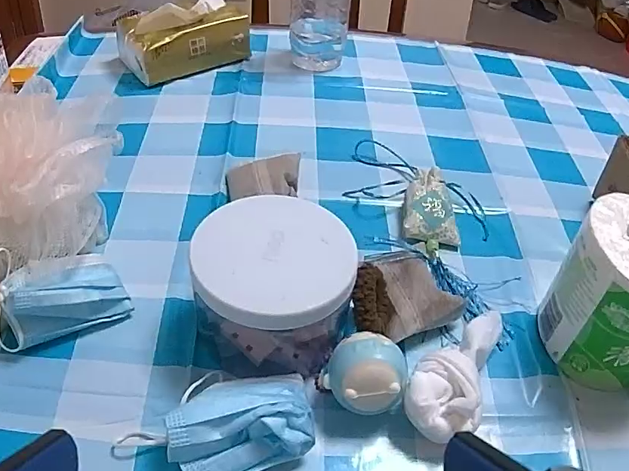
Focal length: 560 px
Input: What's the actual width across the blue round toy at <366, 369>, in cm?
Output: Maybe 4.5 centimeters.
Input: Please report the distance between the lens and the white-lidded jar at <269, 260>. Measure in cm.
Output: About 31.5 centimeters from the camera.
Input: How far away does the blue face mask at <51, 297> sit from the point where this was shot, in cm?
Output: 33.7 centimeters, roughly.
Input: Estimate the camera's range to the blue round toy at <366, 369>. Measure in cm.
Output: 30.1 centimeters or so.
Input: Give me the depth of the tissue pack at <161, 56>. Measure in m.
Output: The depth is 0.554 meters.
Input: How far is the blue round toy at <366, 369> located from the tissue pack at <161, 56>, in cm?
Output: The distance is about 42.5 centimeters.
